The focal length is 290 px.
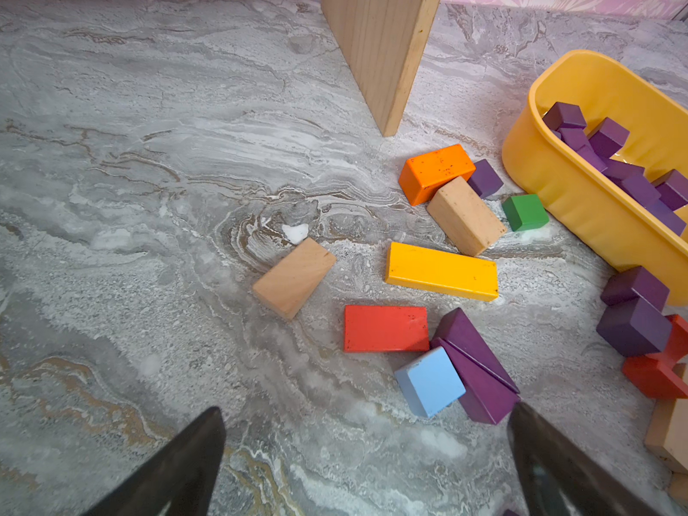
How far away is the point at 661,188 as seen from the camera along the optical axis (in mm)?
270

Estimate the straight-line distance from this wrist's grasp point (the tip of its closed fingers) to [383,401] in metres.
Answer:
0.115

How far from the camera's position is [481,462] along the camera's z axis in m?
0.191

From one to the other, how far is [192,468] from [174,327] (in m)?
0.143

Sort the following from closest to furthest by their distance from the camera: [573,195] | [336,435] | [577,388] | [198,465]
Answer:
1. [198,465]
2. [336,435]
3. [577,388]
4. [573,195]

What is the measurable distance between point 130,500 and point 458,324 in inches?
7.03

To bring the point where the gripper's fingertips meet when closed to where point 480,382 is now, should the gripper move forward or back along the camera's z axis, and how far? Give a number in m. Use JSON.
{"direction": "forward", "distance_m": 0.085}

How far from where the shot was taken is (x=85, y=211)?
23.0 centimetres

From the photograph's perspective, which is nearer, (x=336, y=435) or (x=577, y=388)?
(x=336, y=435)

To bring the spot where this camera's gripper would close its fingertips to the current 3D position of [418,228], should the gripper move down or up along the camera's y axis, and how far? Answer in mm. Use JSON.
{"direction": "up", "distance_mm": 74}

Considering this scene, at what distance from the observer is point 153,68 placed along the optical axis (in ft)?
0.949

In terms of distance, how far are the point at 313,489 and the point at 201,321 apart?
4.87 inches

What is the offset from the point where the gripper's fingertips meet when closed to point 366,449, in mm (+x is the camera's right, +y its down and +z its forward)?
(7, 67, 93)

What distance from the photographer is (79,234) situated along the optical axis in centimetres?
22.3

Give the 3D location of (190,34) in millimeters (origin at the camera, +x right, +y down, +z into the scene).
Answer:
(-158, -218, 312)

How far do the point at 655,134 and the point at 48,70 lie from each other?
591 mm

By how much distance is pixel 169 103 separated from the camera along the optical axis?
10.85 inches

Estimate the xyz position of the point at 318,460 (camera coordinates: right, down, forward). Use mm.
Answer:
(-15, 118, 185)

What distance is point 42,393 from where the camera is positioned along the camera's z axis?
187 millimetres

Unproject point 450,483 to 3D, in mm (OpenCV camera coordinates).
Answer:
(70, 137, 185)

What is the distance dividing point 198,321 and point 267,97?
20.7cm

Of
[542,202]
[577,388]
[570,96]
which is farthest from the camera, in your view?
[570,96]

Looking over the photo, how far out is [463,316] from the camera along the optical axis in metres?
0.197

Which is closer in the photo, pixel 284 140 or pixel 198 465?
pixel 198 465

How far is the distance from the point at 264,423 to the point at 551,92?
399mm

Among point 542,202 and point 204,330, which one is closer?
point 204,330

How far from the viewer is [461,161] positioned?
0.819 feet
